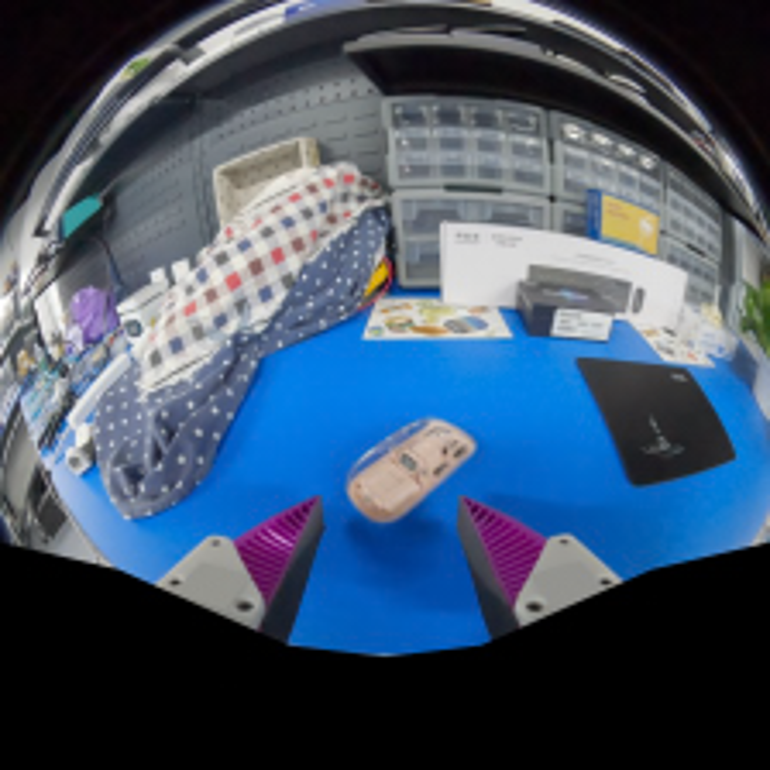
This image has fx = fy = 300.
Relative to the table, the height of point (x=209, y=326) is 7.9 cm.
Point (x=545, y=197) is 20.3 cm above the table.
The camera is 20.4 cm above the table.
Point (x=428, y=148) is 27.9 cm above the table.
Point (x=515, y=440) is 0.0 cm above the table.
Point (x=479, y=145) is 28.8 cm above the table.
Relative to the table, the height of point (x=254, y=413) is 0.0 cm.
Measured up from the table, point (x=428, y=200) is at 18.1 cm.
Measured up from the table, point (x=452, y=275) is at 5.9 cm.
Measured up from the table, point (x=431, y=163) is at 25.0 cm.
